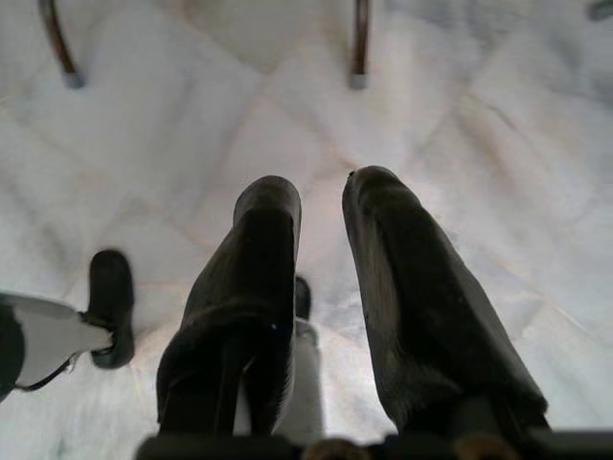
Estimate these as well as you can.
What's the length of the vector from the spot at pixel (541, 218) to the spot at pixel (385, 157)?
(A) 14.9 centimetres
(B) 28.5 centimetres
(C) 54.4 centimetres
(B) 28.5 centimetres
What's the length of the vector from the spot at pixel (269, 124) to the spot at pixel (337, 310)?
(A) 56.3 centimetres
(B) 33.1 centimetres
(B) 33.1 centimetres
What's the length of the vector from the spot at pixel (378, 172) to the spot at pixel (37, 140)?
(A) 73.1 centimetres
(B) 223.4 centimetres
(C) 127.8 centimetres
(A) 73.1 centimetres
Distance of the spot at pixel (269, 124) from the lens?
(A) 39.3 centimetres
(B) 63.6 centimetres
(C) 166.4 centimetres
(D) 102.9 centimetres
(B) 63.6 centimetres
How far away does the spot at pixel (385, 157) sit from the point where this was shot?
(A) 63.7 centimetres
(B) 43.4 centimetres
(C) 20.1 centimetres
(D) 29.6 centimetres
(A) 63.7 centimetres
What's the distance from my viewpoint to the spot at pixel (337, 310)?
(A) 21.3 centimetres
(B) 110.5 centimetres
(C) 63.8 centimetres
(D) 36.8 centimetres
(C) 63.8 centimetres
